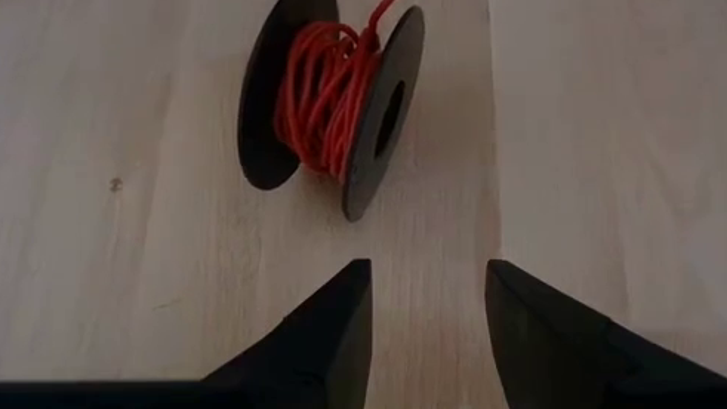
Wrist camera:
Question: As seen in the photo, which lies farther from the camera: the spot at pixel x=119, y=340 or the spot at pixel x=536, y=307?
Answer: The spot at pixel x=119, y=340 is deeper.

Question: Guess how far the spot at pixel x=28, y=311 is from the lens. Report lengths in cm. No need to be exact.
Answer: Close to 17 cm.

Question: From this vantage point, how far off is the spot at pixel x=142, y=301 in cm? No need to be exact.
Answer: About 17 cm.

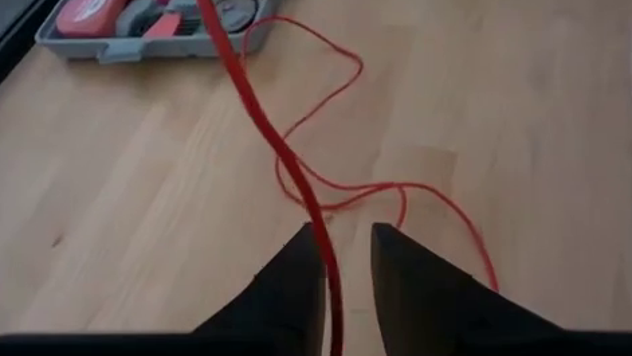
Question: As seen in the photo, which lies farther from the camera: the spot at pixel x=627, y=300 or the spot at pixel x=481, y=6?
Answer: The spot at pixel x=481, y=6 is deeper.

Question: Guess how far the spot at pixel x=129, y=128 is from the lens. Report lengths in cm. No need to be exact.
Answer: Close to 31 cm.

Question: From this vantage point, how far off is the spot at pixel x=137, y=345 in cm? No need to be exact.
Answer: About 4 cm.

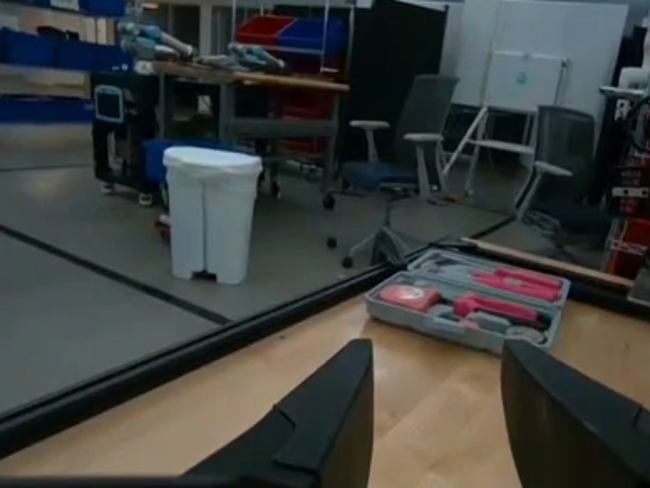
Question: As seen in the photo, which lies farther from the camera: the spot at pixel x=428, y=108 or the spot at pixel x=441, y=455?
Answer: The spot at pixel x=428, y=108 is deeper.

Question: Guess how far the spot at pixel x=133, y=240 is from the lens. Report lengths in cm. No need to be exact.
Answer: Close to 332 cm.

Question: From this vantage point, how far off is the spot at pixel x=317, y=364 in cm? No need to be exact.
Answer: About 49 cm.

